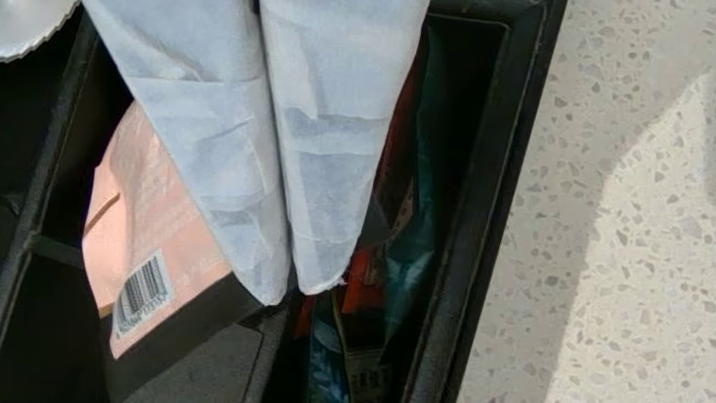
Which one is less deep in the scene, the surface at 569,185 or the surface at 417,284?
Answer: the surface at 417,284
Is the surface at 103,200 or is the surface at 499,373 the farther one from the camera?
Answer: the surface at 499,373
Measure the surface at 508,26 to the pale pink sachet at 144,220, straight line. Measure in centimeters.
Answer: ~9.4 centimeters
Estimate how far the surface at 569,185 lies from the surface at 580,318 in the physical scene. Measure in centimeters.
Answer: ~4.6 centimeters
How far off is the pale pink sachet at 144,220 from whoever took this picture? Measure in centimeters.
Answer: ~17.0 centimeters
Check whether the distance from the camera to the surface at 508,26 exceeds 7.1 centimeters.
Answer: yes
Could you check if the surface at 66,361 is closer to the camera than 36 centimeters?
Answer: yes
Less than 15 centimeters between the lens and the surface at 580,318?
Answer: no
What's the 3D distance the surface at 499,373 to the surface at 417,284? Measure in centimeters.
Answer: ~9.9 centimeters
